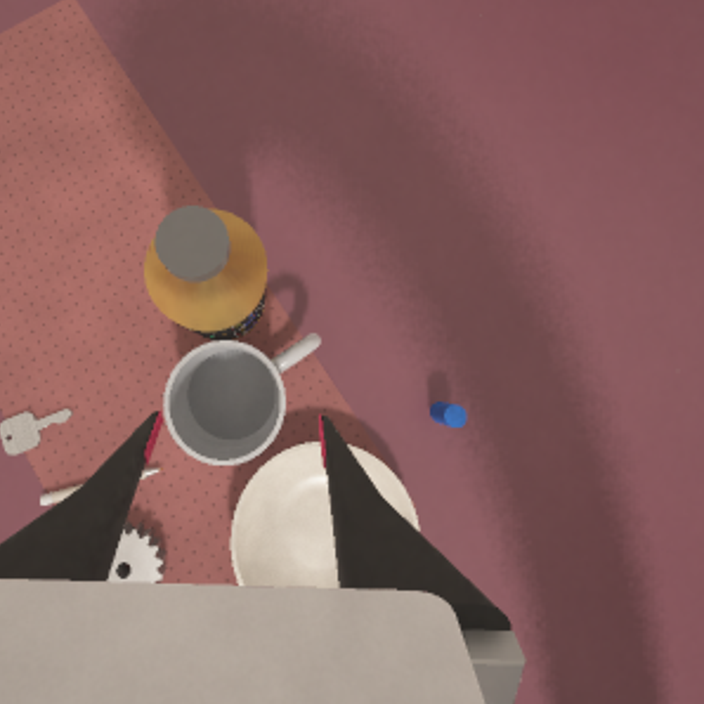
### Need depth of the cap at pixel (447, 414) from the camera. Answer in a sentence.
The cap at pixel (447, 414) lies at roughly 14.9 inches from the camera.

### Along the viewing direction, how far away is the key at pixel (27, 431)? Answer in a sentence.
The key at pixel (27, 431) appears at a camera distance of 13.6 inches.

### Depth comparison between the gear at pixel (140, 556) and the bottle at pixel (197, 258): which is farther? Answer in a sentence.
Between the gear at pixel (140, 556) and the bottle at pixel (197, 258), the one lying at greater depth is the gear.

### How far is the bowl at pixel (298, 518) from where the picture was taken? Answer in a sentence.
The estimated depth of the bowl at pixel (298, 518) from the camera is 15.1 inches.

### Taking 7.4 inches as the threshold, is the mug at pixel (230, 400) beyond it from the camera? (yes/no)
yes

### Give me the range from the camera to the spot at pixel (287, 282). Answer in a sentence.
Looking through the camera, the spot at pixel (287, 282) is about 15.3 inches away.

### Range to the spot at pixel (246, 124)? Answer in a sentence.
The spot at pixel (246, 124) has a depth from the camera of 15.2 inches.

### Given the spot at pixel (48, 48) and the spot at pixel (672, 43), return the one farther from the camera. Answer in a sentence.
Looking at the spot at pixel (48, 48) and the spot at pixel (672, 43), the one further back is the spot at pixel (672, 43).

